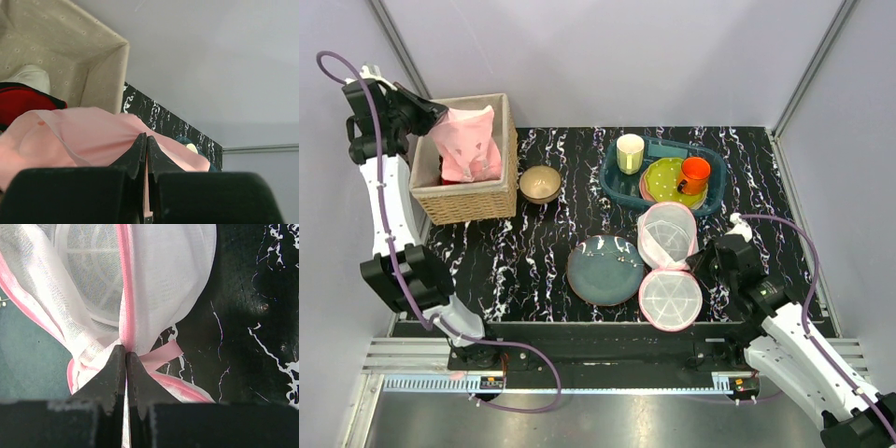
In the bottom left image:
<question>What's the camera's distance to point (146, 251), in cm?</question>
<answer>Its depth is about 13.9cm.</answer>
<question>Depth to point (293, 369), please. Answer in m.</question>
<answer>About 0.220m.</answer>
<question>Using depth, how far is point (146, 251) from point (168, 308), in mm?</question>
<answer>~45mm</answer>
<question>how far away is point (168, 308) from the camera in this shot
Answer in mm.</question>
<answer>It's about 172mm away.</answer>
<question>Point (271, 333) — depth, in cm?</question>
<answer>It's about 22.3cm away.</answer>
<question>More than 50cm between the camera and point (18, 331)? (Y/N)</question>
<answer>N</answer>
